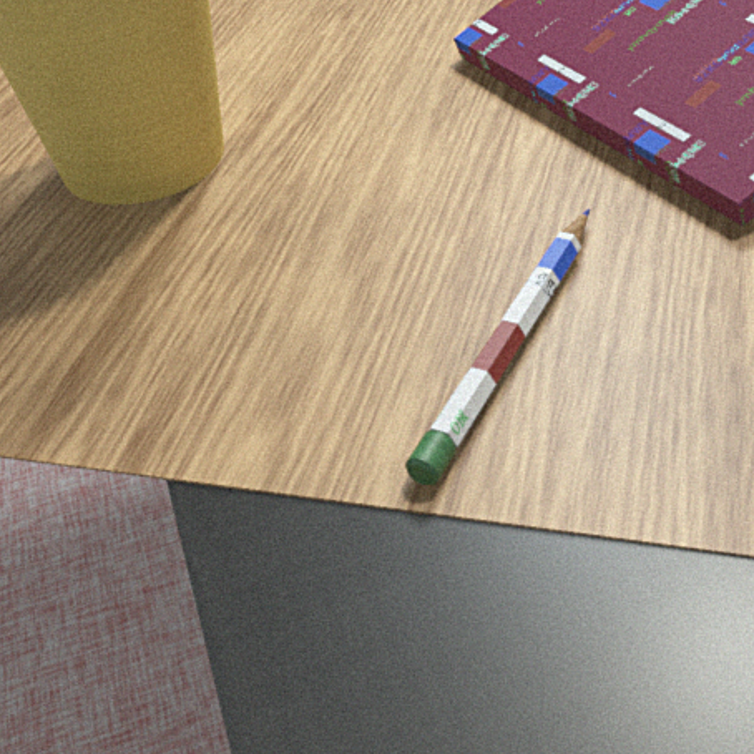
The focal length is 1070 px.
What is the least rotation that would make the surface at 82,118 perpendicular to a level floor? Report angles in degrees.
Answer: 7
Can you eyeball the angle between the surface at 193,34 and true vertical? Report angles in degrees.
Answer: 7
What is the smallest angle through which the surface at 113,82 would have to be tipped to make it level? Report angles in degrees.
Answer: 83
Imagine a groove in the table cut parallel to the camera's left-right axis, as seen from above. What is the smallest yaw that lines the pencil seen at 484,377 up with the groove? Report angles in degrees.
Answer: 62
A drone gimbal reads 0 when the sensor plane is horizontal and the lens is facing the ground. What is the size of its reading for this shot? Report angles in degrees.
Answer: 48
